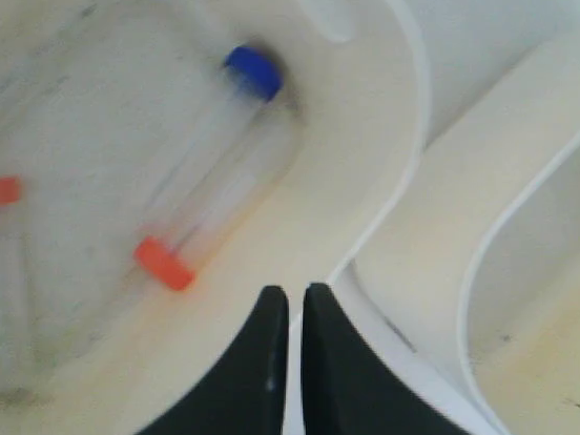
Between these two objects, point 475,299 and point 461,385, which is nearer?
point 461,385

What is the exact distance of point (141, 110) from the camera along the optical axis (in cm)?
29.2

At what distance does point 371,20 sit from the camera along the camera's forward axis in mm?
189

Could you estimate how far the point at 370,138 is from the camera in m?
0.219

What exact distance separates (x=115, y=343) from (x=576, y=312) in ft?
0.995

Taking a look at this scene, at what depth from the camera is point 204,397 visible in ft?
0.247

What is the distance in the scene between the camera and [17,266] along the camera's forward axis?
28.5 cm

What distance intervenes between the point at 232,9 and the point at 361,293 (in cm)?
19.1

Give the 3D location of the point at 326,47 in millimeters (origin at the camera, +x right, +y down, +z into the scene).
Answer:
(17, -78, 233)

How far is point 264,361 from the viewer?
0.085 metres

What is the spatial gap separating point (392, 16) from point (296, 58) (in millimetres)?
101

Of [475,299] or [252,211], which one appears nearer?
[252,211]

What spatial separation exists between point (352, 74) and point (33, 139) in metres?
0.175

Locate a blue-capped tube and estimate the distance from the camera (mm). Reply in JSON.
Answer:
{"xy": [253, 71], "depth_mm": 298}

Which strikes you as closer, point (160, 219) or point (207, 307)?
point (207, 307)

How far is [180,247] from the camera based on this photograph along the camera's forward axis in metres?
0.306

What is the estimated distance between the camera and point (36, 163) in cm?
28.1

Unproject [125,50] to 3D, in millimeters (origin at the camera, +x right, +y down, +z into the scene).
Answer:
(-91, -93, 286)
